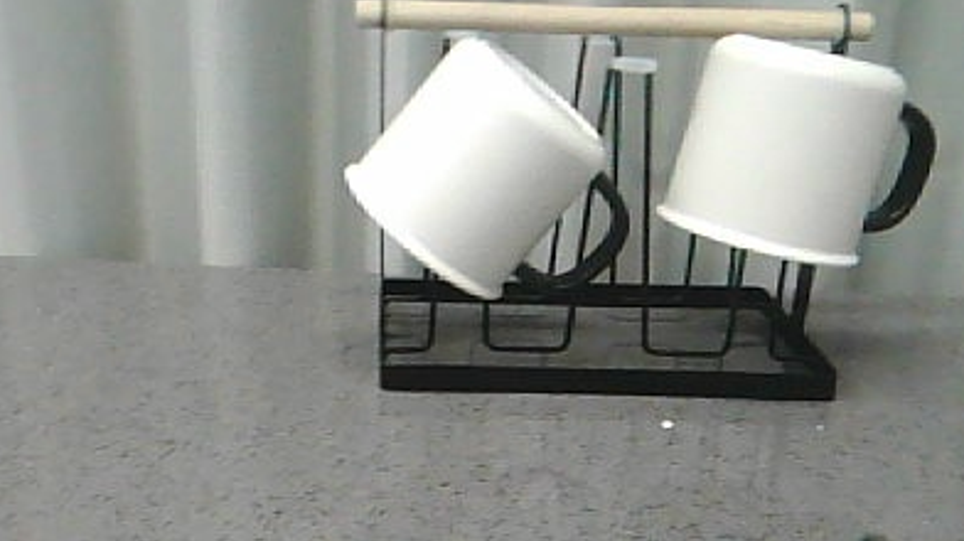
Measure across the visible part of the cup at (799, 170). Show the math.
True span: about 8.6 cm
Edges: (772, 254), (838, 56)
Span in the image = sqrt((838 - 772)^2 + (254 - 56)^2) = 209 px
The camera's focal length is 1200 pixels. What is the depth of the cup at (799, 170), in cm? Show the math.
Depth = focal length * true span / span in the image = 1200 * 8.6 / 209 = 49.4 cm
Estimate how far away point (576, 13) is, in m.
0.575
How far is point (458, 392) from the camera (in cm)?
59.7
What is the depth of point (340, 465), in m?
0.522
